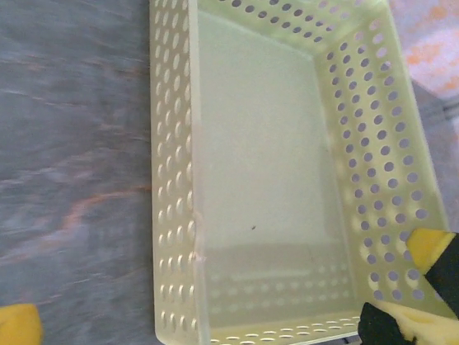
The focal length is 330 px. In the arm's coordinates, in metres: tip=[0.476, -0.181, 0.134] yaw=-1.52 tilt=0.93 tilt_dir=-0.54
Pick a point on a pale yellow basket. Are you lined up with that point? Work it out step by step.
Pale yellow basket: pixel (293, 181)
Where the gripper would land if lowered vertically: (80, 306)
Offset right in the picture ≈ 0.173 m
Offset up in the picture ≈ 0.102 m
Picture right, in the arm's axes = (cos(yaw), sin(yaw)) = (cos(-1.52), sin(-1.52)) = (0.051, -0.999)
Picture up, in the arm's axes = (-sin(yaw), cos(yaw)) = (0.999, 0.051)
Move = offset right × picture right + offset up × picture up = 0.173 × (0.051, -0.999) + 0.102 × (0.999, 0.051) = (0.111, -0.168) m
Target = tip + move = (0.476, -0.181) + (0.111, -0.168) = (0.587, -0.349) m
Distance to move = √(0.111² + (-0.168)²) = 0.201 m
Lined up (within 0.02 m)? 0.201 ≥ 0.02, so no
